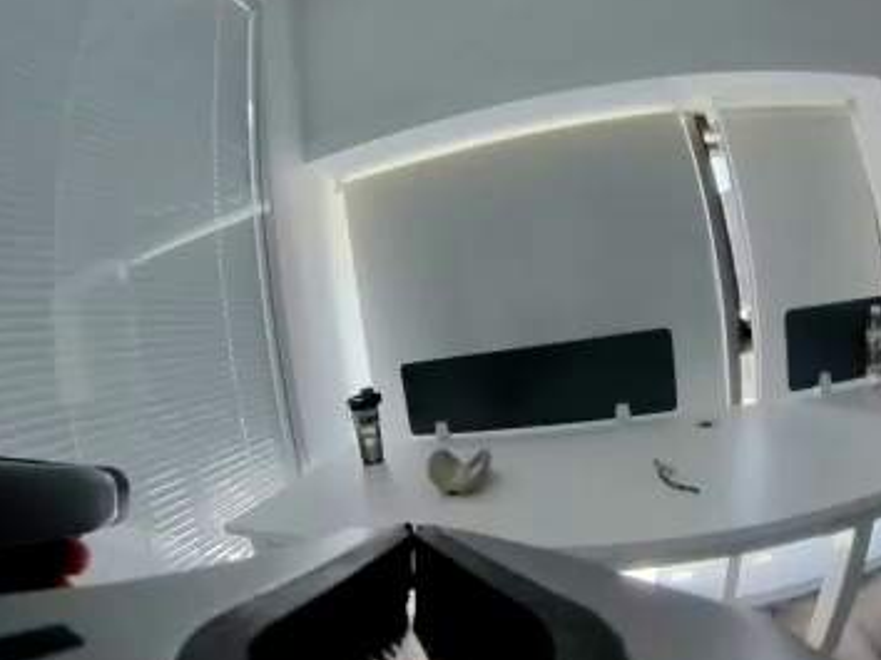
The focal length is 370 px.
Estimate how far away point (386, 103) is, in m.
1.222
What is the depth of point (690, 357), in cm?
108.9
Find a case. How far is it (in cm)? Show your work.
Location: (464, 474)
Edges: (430, 467), (489, 475)
Size in pixels = √((489 − 430)² + (475 − 467)²) = 60 px
Real size ≈ 12.9 cm
Distance = focal length × real size / size in pixels = 370 × 12.9 / 60 = 79.5 cm
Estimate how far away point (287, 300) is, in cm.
110.9
